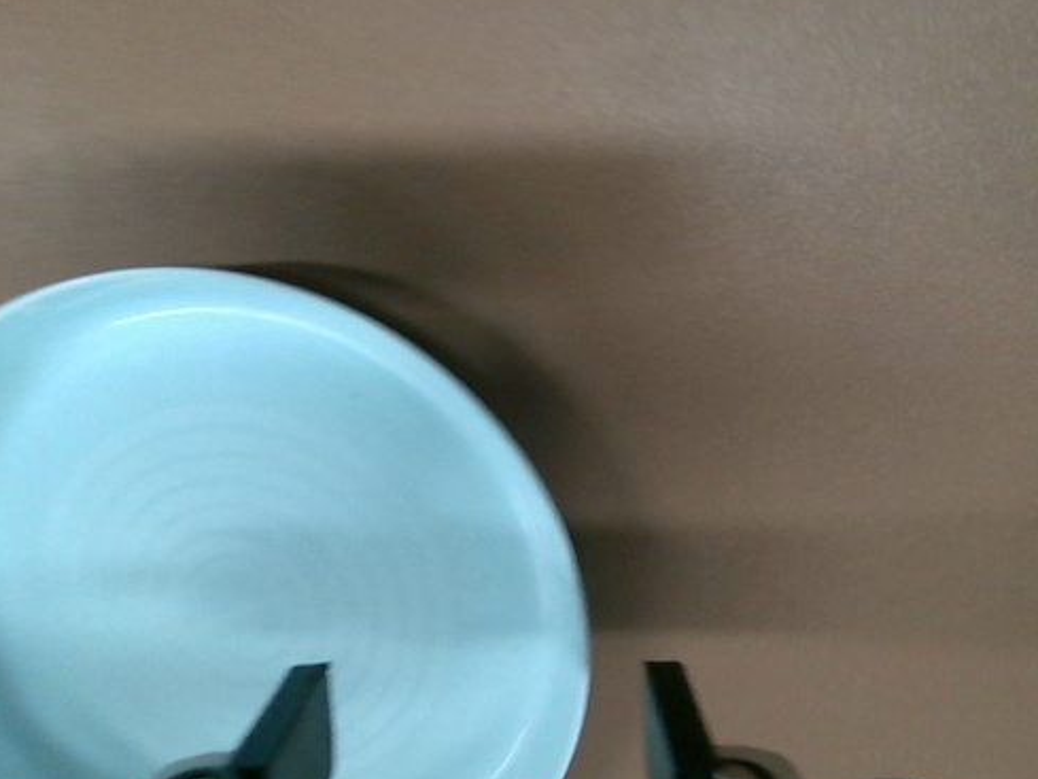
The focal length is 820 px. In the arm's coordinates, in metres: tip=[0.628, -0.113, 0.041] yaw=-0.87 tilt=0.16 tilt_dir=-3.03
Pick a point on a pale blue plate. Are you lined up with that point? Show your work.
Pale blue plate: pixel (156, 491)
Where the gripper would land: (509, 601)
Error right in the picture ≈ -0.092 m
Error up in the picture ≈ 0.025 m
Picture right, in the arm's axes = (cos(yaw), sin(yaw)) = (cos(-0.87), sin(-0.87)) = (0.645, -0.764)
Picture up, in the arm's axes = (-sin(yaw), cos(yaw)) = (0.764, 0.645)
Move = error right × picture right + error up × picture up = -0.092 × (0.645, -0.764) + 0.025 × (0.764, 0.645) = (-0.040, 0.086) m
Target = tip + move = (0.628, -0.113) + (-0.040, 0.086) = (0.588, -0.027) m
Distance to move = √((-0.040)² + 0.086²) = 0.095 m
Lined up (within 0.02 m)? 0.095 ≥ 0.02, so no
